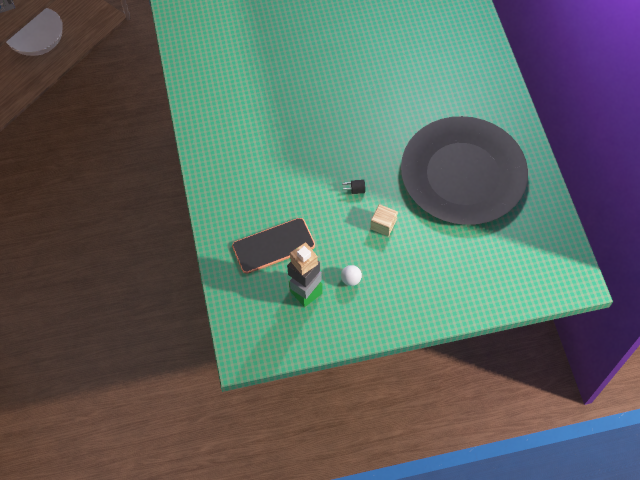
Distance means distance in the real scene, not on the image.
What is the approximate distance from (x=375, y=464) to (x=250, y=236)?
32.67 inches

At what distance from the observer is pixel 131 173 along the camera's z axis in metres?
2.779

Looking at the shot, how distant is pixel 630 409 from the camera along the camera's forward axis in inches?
95.77

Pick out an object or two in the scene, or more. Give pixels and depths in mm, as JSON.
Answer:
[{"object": "block", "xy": [383, 220], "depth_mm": 1828}]

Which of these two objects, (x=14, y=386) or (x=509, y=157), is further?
(x=14, y=386)

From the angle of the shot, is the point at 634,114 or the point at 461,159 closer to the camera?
the point at 634,114

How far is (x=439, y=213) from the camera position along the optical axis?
185.8cm

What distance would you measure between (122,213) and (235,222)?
0.936 metres

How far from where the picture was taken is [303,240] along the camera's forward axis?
72.67 inches

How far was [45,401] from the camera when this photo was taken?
246.3 cm

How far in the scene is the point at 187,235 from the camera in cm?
268.2

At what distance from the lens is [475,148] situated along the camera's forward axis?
6.375 ft

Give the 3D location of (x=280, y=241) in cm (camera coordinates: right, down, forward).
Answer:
(-7.8, 0.3, 184.6)

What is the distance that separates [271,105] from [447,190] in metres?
0.423

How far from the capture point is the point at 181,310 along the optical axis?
2576mm

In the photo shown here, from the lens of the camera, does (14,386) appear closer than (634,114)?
No

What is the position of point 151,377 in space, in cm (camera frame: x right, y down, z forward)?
(-45.0, 36.7, 248.9)

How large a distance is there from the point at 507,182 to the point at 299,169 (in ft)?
1.399
